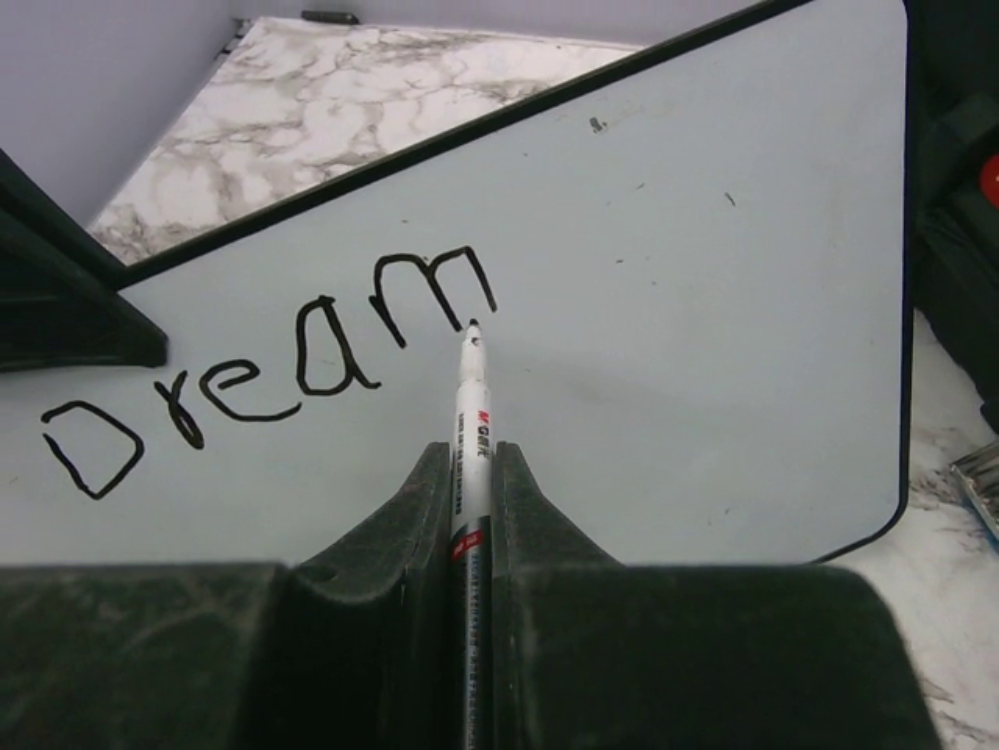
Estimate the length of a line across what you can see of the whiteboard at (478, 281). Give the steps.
Actual size ≈ 29.4 cm
Opposite edges: (144, 281), (901, 281)
Apparent size = 901 - 144 = 757 px
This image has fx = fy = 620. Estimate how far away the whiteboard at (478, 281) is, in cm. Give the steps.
Distance = focal length × actual size / apparent size = 620 × 29.4 / 757 = 24.1 cm
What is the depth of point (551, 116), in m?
0.203
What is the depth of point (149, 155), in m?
0.678
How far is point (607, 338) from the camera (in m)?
0.243
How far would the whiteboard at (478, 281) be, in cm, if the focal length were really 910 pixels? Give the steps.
Distance = focal length × actual size / apparent size = 910 × 29.4 / 757 = 35.3 cm
